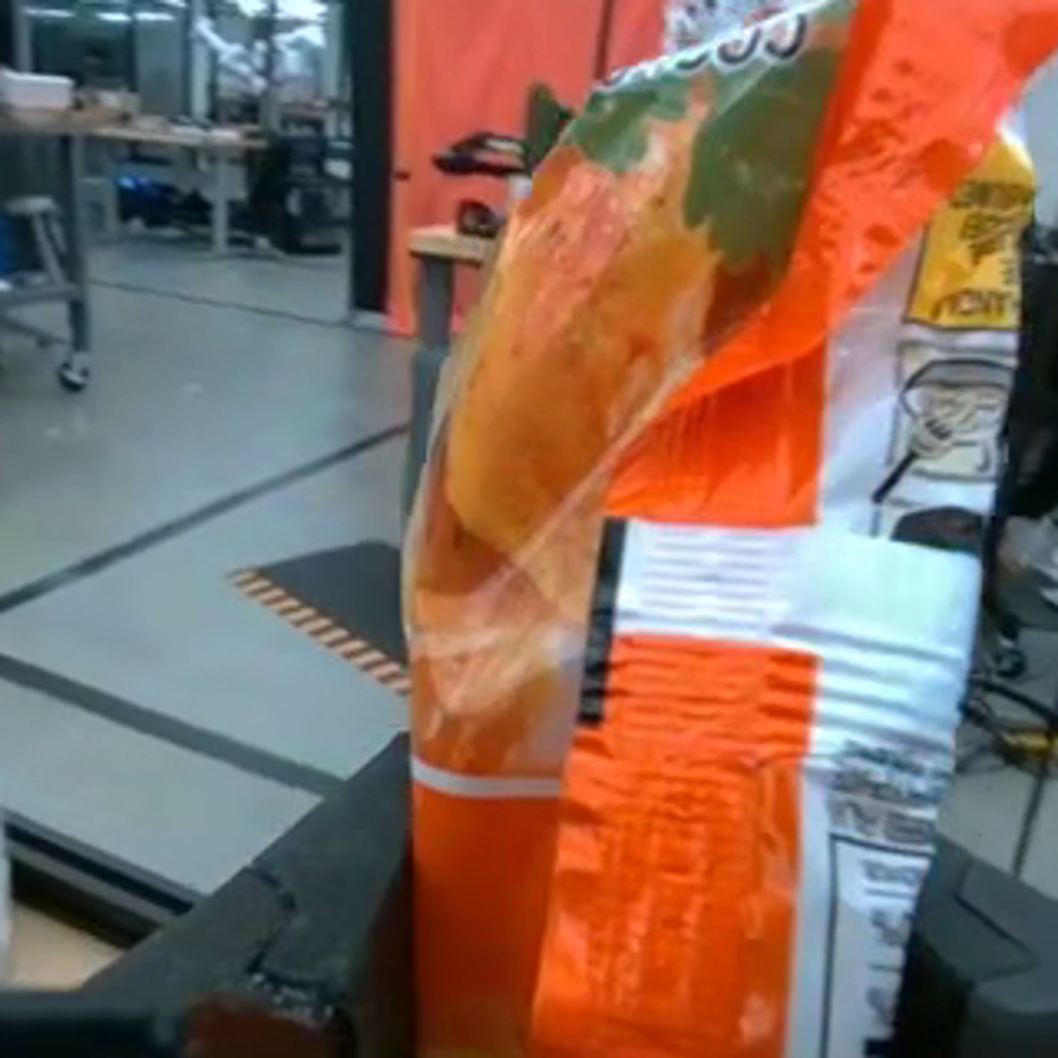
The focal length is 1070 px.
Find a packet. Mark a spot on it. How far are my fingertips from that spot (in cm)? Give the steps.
Where the fingertips would meet: at (562, 773), depth: about 10.9 cm
Packet: at (692, 570), depth: about 6.8 cm
Forward = object depth - fingertip depth = 6.8 - 10.9 = -4.1 cm
Right of the fingertips: about 0.4 cm
Down from the fingertips: about -2.0 cm
Total distance = sqrt(forward^2 + right^2 + down^2) = sqrt((-4.1)^2 + 0.4^2 + (-2.0)^2) = 4.6 cm
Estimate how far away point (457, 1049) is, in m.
0.079
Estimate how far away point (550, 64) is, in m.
4.194
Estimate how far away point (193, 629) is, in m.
2.307
